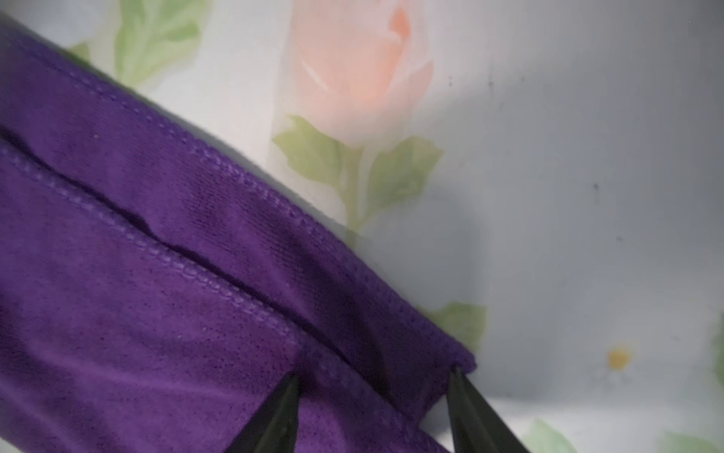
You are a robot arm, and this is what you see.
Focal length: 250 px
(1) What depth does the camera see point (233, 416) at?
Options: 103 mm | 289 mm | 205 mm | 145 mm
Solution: 103 mm
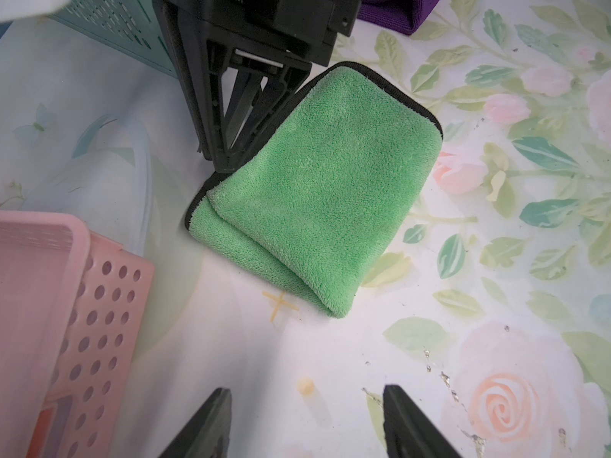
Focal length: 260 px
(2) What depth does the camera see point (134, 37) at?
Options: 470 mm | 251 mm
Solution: 251 mm
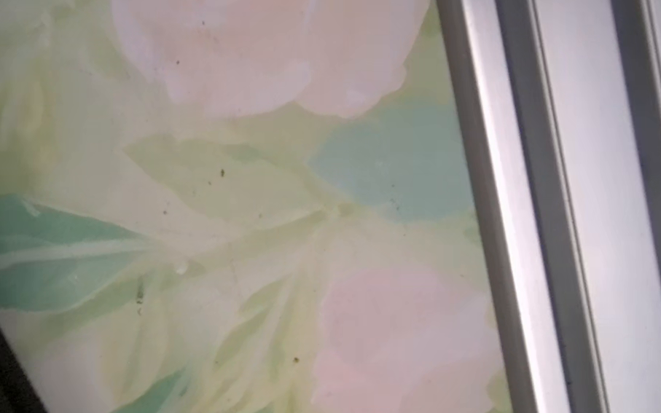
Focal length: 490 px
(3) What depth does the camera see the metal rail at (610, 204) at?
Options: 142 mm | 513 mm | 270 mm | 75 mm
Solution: 142 mm
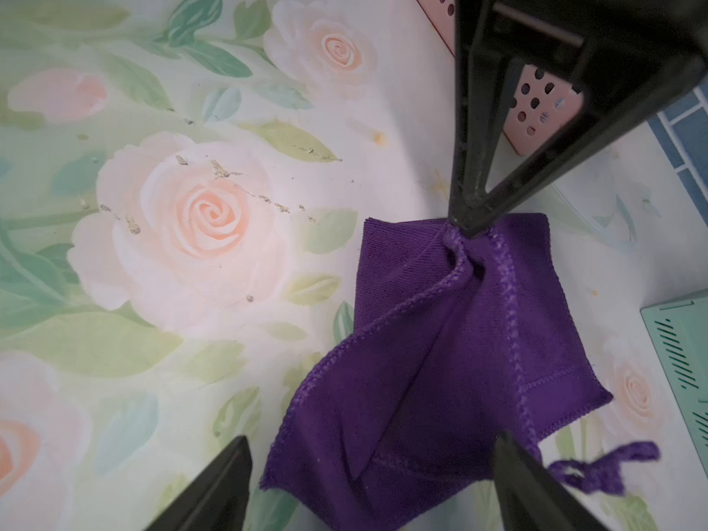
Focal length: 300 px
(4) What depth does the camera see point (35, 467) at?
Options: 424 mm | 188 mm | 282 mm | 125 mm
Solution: 125 mm
